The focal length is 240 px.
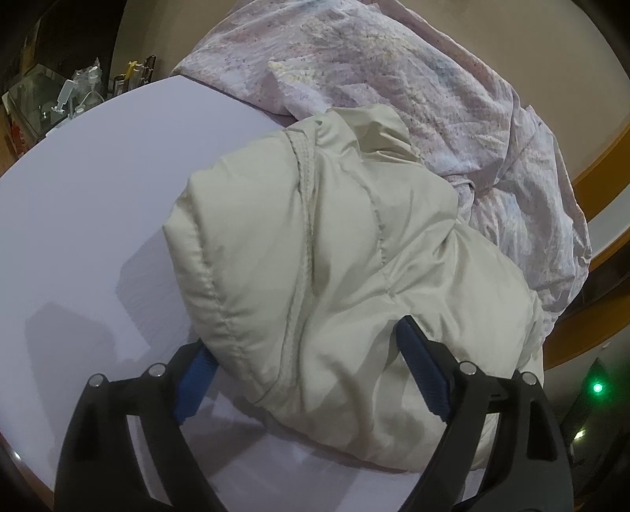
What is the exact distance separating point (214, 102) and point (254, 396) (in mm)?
356

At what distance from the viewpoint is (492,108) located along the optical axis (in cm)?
27.0

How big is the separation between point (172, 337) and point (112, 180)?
0.492ft

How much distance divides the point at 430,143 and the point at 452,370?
1.158 ft

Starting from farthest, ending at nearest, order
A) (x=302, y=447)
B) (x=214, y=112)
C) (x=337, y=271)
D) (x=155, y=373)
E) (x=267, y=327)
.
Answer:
(x=214, y=112), (x=302, y=447), (x=337, y=271), (x=267, y=327), (x=155, y=373)

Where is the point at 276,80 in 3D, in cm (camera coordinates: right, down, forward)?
(-5.2, -25.1, 27.3)

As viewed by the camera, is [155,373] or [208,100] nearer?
[155,373]

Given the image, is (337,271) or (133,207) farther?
(133,207)

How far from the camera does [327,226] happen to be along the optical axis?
0.379 feet

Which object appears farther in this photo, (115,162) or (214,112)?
(214,112)

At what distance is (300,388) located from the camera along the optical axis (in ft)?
0.344

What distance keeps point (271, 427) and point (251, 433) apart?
0.015m

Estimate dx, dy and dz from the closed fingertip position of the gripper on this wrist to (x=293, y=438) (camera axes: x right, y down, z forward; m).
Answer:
(-0.014, 0.094, 0.008)

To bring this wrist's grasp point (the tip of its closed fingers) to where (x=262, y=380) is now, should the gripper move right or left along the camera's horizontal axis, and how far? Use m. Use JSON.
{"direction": "left", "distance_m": 0.022}

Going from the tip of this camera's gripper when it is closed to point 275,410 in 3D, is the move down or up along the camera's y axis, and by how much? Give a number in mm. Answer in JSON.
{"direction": "down", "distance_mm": 44}

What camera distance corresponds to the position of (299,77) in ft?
0.913

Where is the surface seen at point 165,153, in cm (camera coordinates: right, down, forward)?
(-14.9, -10.5, 19.5)

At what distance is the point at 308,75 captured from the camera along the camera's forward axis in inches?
11.04

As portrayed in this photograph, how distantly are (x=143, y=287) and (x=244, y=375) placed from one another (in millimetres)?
103

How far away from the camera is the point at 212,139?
23.7cm

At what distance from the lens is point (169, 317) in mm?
138

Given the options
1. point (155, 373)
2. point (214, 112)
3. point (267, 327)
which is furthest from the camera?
point (214, 112)

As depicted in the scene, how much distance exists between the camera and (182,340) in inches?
5.36

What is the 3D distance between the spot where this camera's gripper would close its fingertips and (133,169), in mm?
207

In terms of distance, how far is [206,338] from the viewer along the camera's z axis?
0.088 m

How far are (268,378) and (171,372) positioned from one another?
0.042 m

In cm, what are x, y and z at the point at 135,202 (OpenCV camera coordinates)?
(-14.8, -4.7, 15.9)
